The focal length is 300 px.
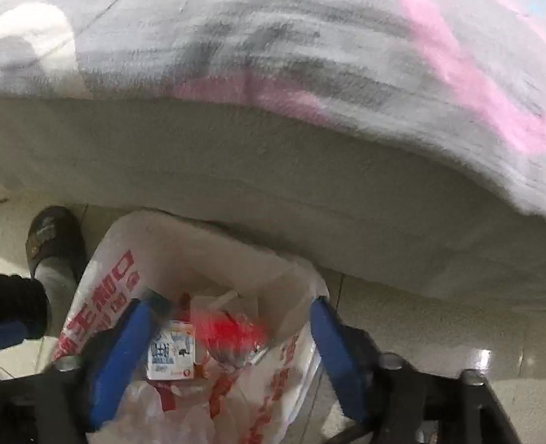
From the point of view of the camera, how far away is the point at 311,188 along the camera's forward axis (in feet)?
0.455

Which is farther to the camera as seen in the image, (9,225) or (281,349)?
(9,225)

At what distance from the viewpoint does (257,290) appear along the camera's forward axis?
14.81 inches

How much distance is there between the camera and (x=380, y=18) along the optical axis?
72 millimetres

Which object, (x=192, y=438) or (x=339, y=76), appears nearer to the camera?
(x=339, y=76)

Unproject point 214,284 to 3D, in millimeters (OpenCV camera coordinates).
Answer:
(-82, 90, 425)

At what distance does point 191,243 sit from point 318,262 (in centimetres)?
12.9

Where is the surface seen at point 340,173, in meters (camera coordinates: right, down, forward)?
(0.028, -0.020, 0.120)

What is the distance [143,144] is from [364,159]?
100 millimetres

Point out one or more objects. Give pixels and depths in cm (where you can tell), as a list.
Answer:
- red glossy snack wrapper [229,330]
- small white carton [172,350]: 36.4 cm

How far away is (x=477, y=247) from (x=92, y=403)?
0.184 meters

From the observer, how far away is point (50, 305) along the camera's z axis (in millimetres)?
326

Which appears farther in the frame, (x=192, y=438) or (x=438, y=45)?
(x=192, y=438)

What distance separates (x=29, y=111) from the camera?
10.9 cm

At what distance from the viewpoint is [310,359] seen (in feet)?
0.803

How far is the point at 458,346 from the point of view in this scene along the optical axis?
46.5 centimetres

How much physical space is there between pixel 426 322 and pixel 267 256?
1.247 ft

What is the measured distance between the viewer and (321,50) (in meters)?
0.076
